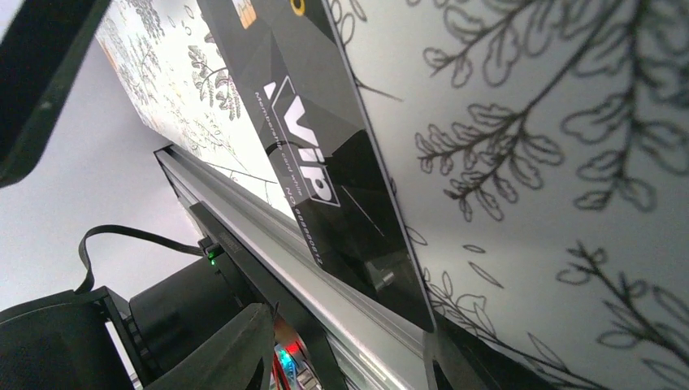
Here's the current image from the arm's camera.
[request] Turned a quarter turn counterclockwise, would the black credit card at (325, 162) sit above the dark slab at (41, 81) in the picture? Answer in JSON.
[reply] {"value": "yes"}
[request] If the gripper slid straight sideways into the dark slab at (41, 81), which side of the dark slab at (41, 81), as the camera sees it, would take the hit, right or left? Answer in JSON.
[reply] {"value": "right"}
[request] In a coordinate system for this image where y increases upward, would the black credit card at (325, 162) get a lower y value than the dark slab at (41, 81)? Answer in JSON.
[reply] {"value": "yes"}
[request] If the image is revealed gradually from the bottom up, which of the dark slab at (41, 81) or the black credit card at (325, 162) appears first? Answer in JSON.
[reply] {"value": "the black credit card"}
